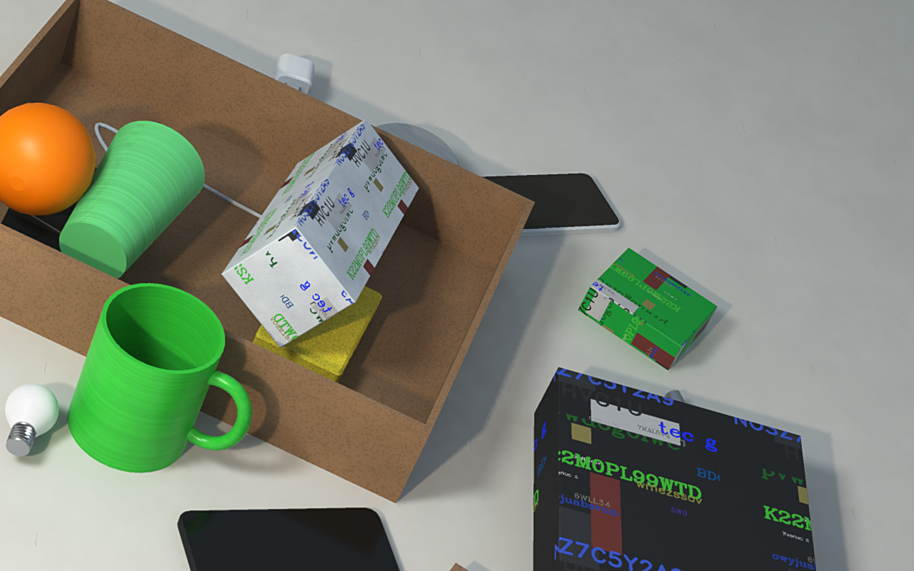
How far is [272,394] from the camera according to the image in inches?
64.77

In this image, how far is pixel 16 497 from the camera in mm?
1556

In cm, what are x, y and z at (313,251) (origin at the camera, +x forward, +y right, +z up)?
(165.1, -10.1, 2.4)

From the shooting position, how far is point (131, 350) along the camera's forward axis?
164.1 cm

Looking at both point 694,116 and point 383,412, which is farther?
point 694,116

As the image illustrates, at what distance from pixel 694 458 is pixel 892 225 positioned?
506mm

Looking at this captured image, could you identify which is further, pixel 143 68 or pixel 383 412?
pixel 143 68

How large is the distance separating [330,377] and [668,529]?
0.878 ft

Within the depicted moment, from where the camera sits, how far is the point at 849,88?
2302 mm

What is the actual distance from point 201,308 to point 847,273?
696 millimetres

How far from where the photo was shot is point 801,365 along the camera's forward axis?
1.951 metres

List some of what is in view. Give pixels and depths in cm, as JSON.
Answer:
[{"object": "box", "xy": [647, 308], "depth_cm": 188.9}, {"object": "mug", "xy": [146, 399], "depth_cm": 156.0}]

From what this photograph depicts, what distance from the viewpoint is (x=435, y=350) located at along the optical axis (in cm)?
180.3

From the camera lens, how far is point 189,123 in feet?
6.240

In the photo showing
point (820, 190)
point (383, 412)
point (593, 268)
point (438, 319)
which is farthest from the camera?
point (820, 190)

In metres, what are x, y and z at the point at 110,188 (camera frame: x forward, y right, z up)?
(1.676, -0.247, 0.069)

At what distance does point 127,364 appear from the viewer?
5.073 feet

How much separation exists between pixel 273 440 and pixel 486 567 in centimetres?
17.6
